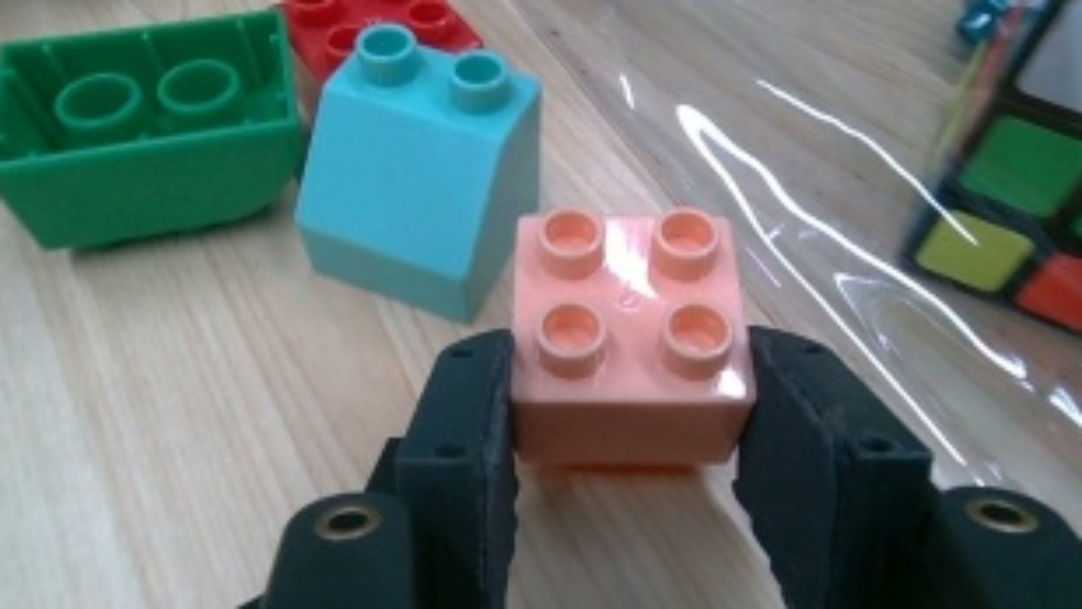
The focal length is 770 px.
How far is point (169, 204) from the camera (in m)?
0.129
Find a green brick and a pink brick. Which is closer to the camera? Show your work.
Green brick: pixel (141, 127), depth ≈ 12.8 cm
Pink brick: pixel (632, 337), depth ≈ 9.1 cm
Depths: 9.1 < 12.8
Closer: pink brick
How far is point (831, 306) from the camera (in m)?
0.136
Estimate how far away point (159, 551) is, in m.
0.108
